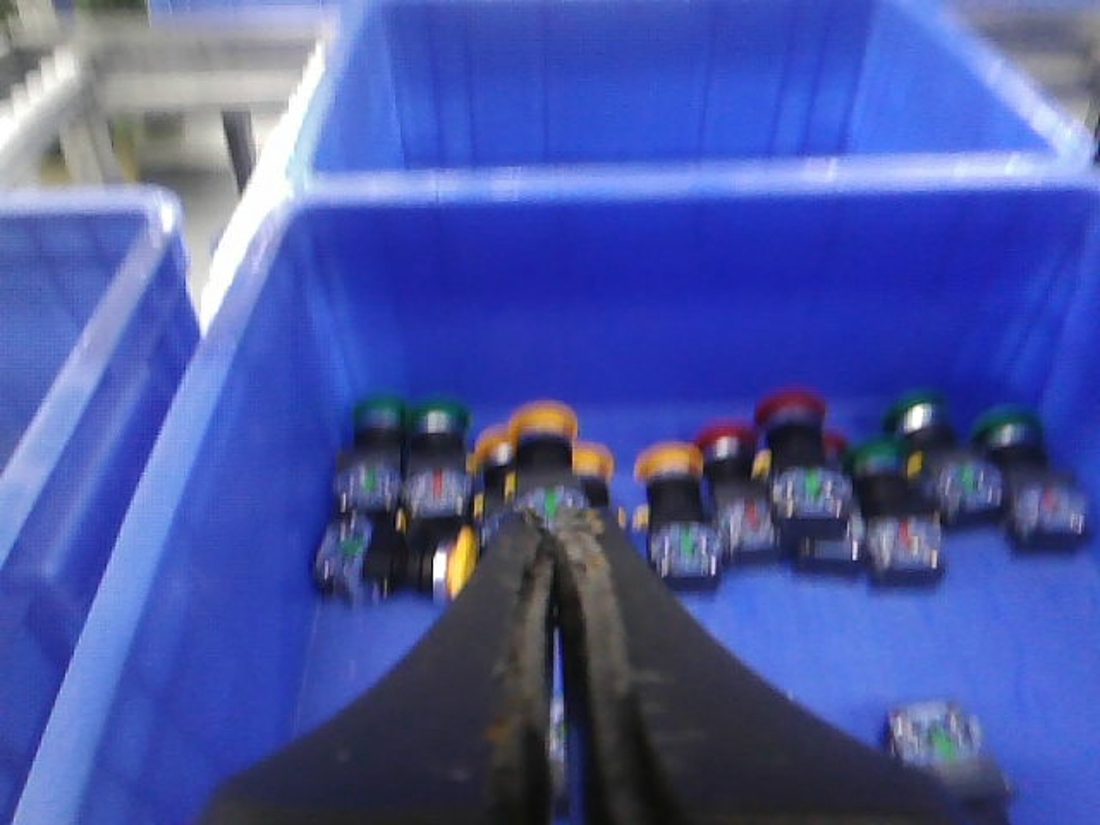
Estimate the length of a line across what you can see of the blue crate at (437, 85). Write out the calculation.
Actual span ≈ 42.6 cm
Edge pixels: (318, 92), (1021, 77)
Span in pixels = √((1021 - 318)² + (92 - 77)²) = 703 px
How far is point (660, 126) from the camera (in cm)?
74.3
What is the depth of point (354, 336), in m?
0.471
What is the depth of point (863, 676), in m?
0.399
